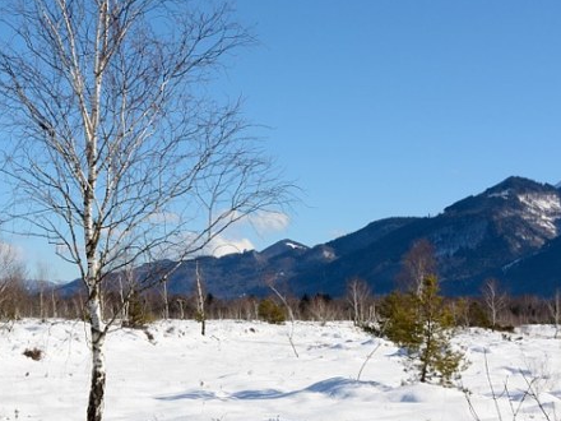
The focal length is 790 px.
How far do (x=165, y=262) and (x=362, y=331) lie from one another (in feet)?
126

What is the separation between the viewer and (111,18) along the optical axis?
9749 millimetres

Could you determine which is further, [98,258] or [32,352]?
[32,352]

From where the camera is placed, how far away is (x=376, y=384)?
756 inches

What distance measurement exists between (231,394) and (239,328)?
3188 centimetres

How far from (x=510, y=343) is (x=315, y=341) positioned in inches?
368

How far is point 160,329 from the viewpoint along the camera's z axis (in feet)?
139

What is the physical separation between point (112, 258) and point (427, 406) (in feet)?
30.1

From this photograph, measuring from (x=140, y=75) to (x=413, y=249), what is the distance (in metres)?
45.1

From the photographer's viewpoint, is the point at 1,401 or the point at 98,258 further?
the point at 1,401

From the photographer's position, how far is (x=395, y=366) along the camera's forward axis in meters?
26.2

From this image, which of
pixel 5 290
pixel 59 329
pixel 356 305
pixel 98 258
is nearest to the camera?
pixel 98 258

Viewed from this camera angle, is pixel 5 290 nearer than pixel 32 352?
No

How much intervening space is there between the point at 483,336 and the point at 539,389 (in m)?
28.5

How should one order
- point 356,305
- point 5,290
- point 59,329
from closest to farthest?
point 59,329
point 5,290
point 356,305

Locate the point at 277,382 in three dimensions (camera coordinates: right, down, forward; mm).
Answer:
(-207, 4486, 21553)

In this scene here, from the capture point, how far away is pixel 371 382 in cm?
1952

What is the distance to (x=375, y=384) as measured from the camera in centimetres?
1916

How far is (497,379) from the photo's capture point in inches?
920

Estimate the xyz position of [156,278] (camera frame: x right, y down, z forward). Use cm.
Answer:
(-161, 87, 1007)

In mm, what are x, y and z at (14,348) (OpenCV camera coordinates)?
(-9303, 4885, 26798)

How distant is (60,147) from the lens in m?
9.56

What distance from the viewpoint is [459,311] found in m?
31.9
